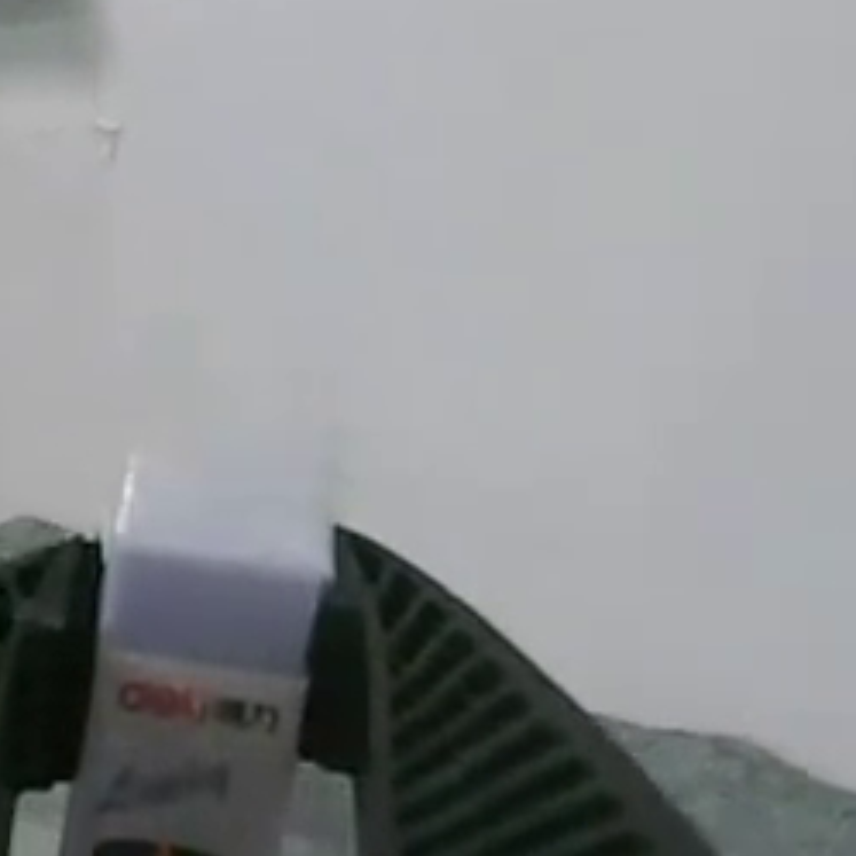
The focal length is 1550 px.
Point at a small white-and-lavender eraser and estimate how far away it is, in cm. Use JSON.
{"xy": [183, 813], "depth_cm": 12.2}
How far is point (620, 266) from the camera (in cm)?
40.5
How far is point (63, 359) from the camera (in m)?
0.571
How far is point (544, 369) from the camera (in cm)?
42.9
